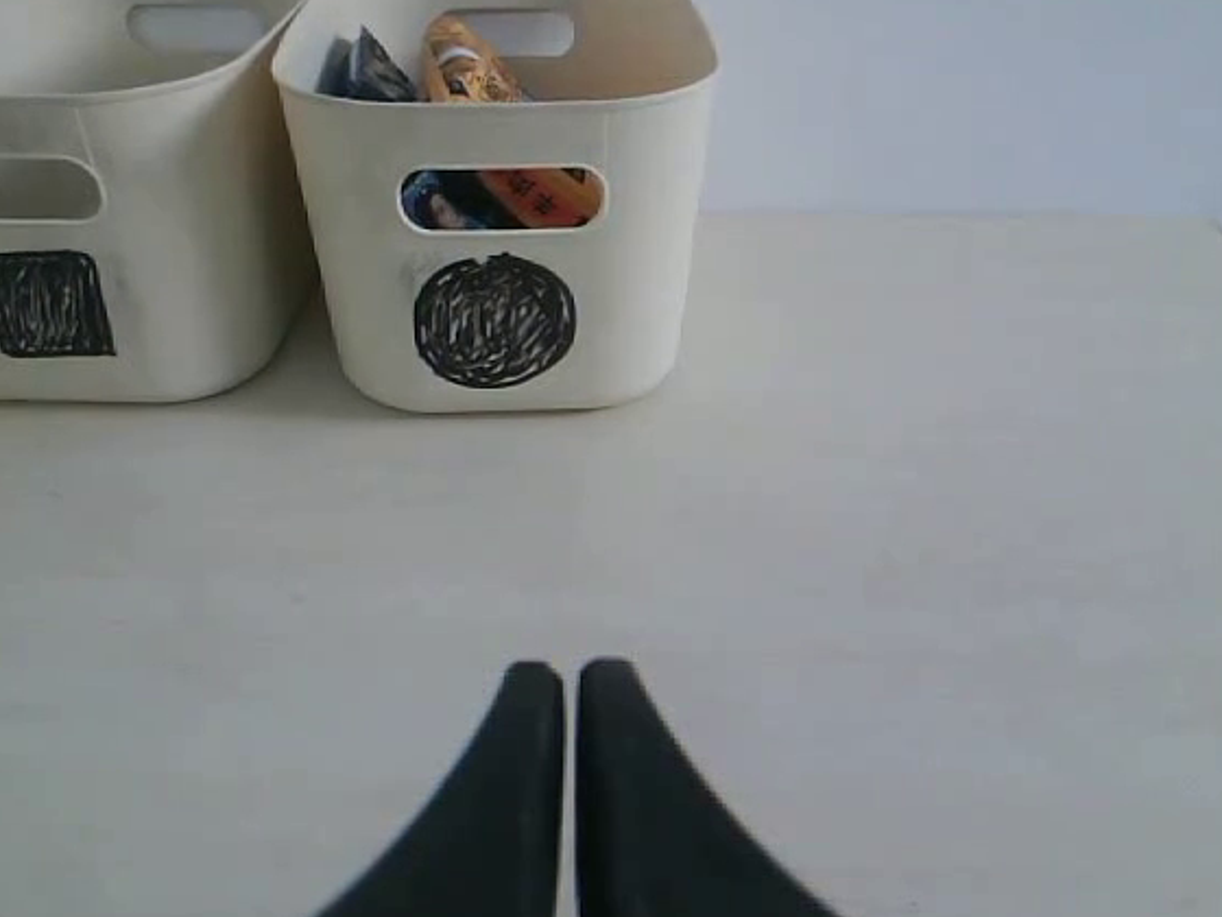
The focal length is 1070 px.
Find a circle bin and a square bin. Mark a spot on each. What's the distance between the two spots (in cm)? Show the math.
Circle bin: at (609, 276), depth ≈ 44.1 cm
Square bin: at (171, 300), depth ≈ 45.7 cm
Offset across the image ≈ 18.5 cm
Depth offset = 45.7 - 44.1 = 1.6 cm
Total distance = sqrt(offset across the image^2 + depth offset^2) = sqrt(18.5^2 + 1.6^2) = 18.6 cm
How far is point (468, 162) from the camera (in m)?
0.403
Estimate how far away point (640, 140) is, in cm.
40.4
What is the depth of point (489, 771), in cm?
9.0
